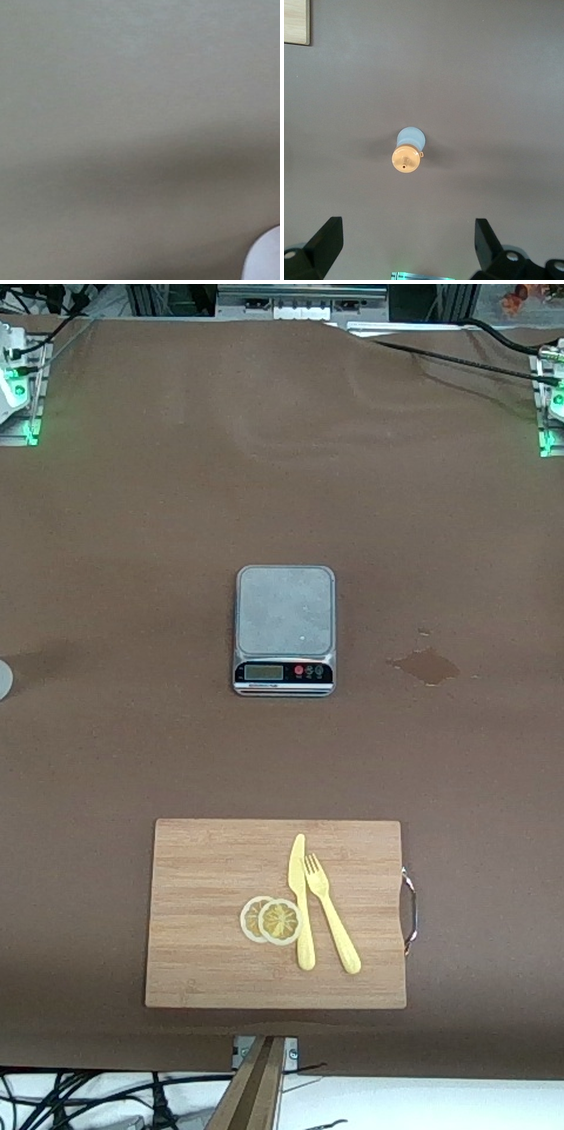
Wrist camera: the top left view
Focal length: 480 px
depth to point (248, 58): 23.5 centimeters
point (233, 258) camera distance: 25.1 centimeters
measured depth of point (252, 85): 23.7 centimeters
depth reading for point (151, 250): 25.7 centimeters
